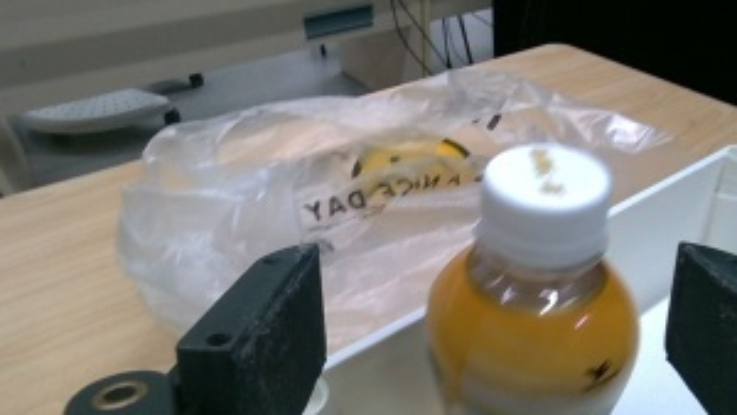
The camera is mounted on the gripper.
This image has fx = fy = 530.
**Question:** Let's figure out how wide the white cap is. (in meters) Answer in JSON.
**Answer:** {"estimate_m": 0.027}

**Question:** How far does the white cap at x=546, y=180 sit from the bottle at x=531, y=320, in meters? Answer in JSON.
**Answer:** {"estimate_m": 0.033}

